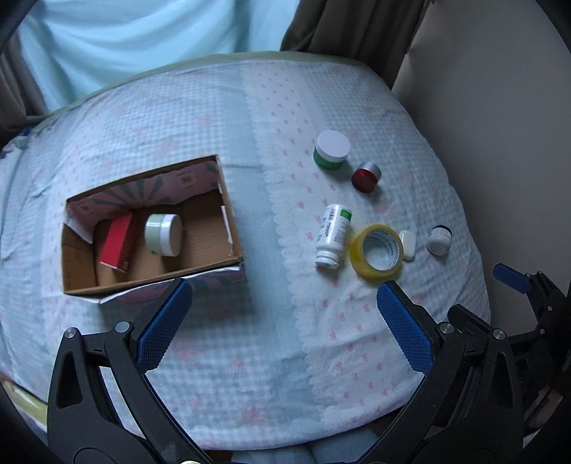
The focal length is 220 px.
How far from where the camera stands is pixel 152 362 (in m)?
0.065

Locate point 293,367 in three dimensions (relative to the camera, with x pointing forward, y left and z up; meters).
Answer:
(0.326, -0.013, -0.254)

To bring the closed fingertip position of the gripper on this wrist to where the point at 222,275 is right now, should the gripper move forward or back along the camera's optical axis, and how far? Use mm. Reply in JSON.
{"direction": "forward", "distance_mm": 194}

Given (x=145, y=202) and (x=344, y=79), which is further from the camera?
(x=344, y=79)

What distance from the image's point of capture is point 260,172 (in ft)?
1.550

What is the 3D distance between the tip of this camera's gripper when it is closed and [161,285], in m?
0.253

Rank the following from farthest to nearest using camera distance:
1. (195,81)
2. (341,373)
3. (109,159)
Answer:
(195,81)
(109,159)
(341,373)

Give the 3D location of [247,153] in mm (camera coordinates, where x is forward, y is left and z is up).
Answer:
(487, 89, 161)

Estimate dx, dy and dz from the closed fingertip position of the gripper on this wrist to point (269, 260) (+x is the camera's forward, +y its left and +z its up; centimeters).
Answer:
(27.4, 3.1, -3.5)

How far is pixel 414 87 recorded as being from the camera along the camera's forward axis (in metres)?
0.634

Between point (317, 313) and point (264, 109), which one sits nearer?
point (317, 313)

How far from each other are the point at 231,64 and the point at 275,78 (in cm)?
16.9

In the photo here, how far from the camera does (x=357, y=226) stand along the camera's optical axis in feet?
1.471

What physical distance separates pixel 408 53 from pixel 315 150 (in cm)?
66.3

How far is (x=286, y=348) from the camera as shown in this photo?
340mm

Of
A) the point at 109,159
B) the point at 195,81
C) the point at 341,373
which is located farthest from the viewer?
the point at 195,81

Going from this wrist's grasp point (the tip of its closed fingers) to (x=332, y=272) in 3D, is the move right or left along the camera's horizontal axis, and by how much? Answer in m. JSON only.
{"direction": "right", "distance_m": 0.089}

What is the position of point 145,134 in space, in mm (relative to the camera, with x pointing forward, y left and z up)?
(465, 376, 237)

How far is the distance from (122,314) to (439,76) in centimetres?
111.1

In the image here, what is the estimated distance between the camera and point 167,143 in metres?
0.467

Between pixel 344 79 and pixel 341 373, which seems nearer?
pixel 341 373

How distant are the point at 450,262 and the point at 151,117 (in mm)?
891

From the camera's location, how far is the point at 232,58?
59.7 cm

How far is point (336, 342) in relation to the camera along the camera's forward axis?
0.350 m

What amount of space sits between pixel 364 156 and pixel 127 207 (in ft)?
1.847

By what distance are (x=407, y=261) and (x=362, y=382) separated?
27.5 cm

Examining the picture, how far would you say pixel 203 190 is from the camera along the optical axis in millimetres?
400
